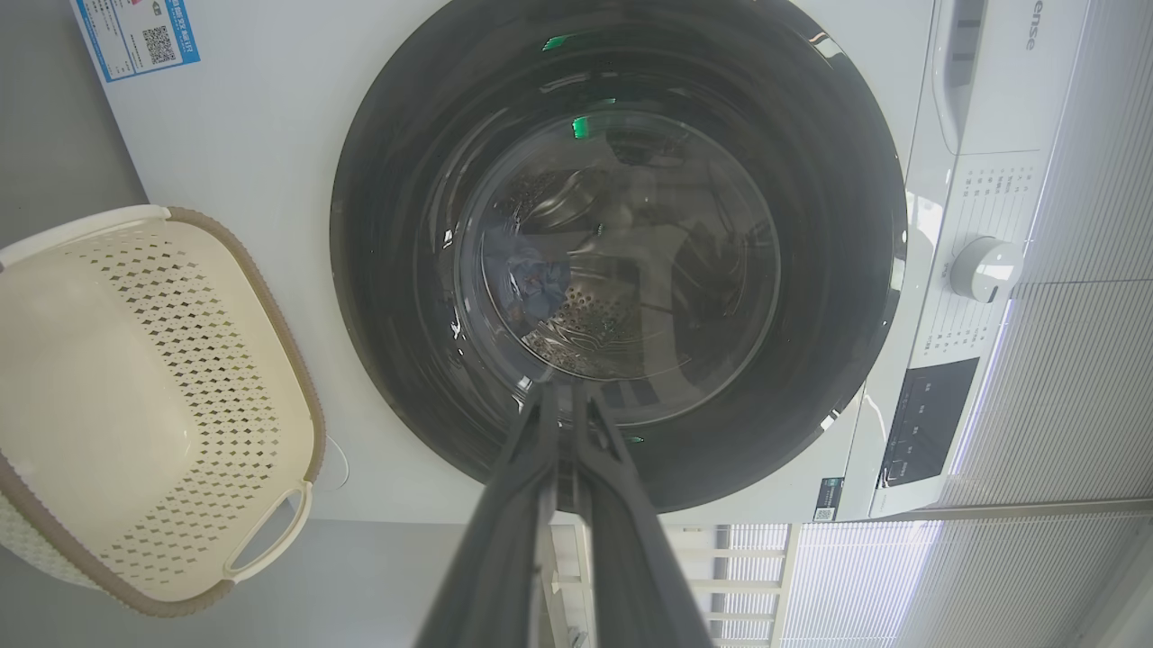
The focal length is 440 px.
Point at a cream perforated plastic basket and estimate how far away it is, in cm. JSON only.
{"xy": [162, 424], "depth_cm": 44.0}
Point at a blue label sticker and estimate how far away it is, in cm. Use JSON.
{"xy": [141, 39], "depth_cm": 34.4}
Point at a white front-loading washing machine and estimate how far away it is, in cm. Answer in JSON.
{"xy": [614, 194], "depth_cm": 40.0}
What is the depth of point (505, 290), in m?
0.45
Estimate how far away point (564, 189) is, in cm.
40.1
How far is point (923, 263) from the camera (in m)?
0.40
